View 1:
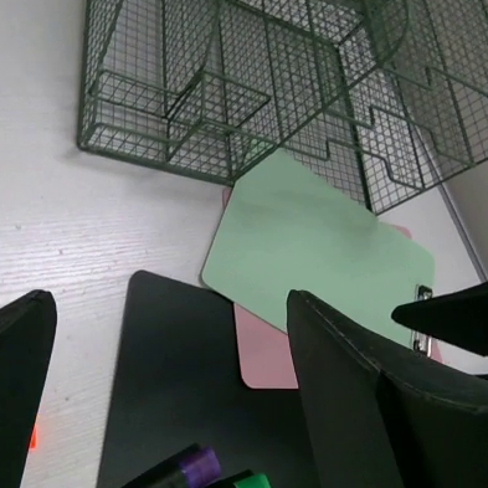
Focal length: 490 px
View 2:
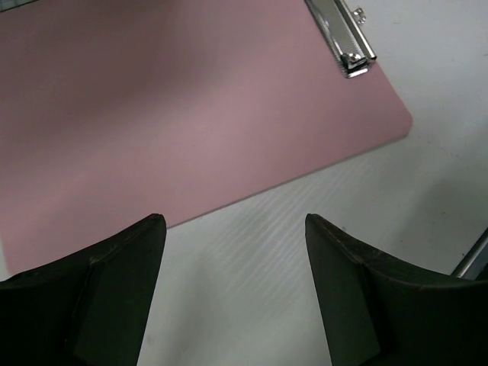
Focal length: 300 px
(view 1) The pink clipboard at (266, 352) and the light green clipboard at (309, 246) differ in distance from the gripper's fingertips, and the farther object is the light green clipboard.
